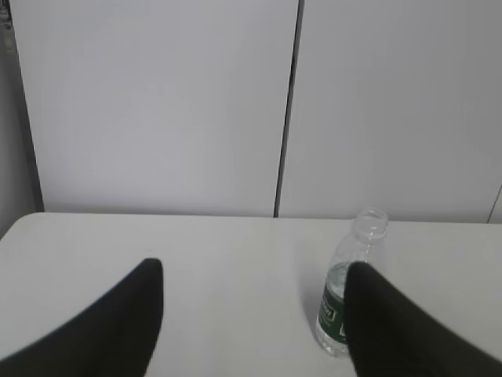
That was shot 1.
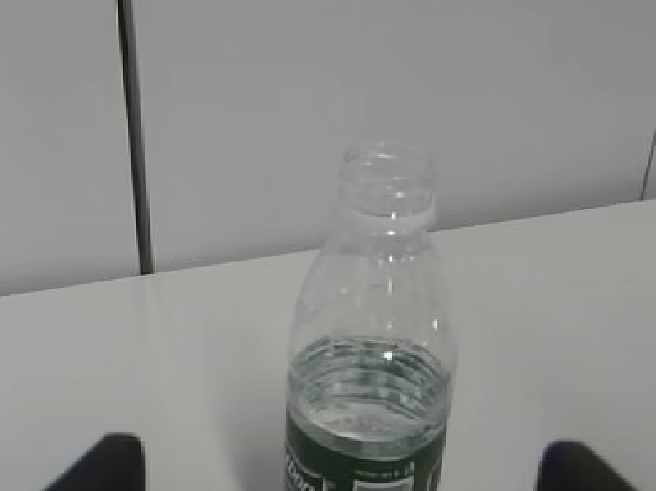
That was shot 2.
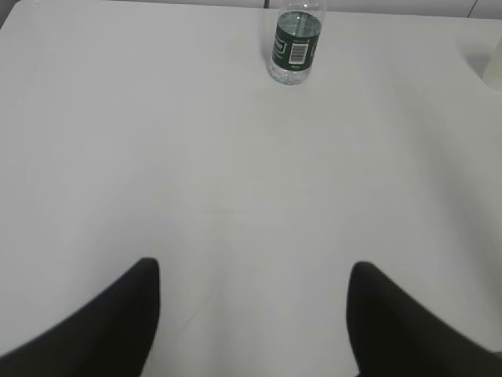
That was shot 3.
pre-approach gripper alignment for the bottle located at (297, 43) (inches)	right: 2, then up: 2
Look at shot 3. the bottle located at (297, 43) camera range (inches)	19
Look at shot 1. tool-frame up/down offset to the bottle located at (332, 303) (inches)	down: 8
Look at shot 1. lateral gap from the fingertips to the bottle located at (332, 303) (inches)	right: 3
